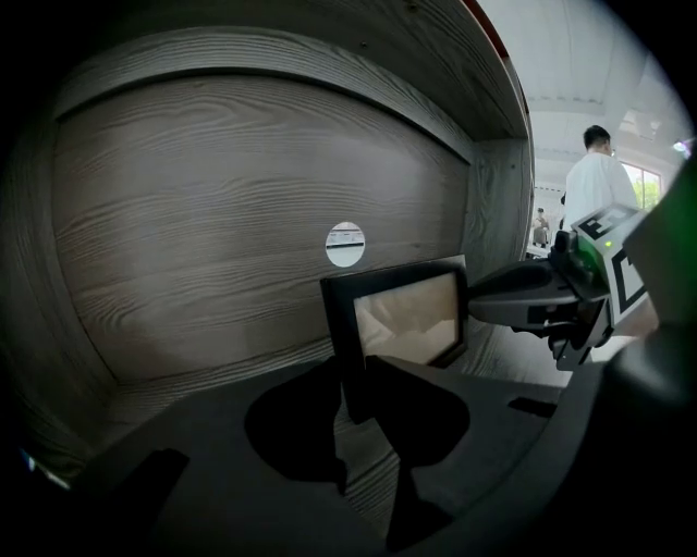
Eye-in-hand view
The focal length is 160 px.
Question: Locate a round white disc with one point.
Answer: 345,245

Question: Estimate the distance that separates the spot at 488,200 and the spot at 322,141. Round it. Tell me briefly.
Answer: I get 33 cm.

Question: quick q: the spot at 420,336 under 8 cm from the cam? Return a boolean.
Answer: False

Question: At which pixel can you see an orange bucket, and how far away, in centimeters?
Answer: I can't tell, because I don't see any orange bucket.

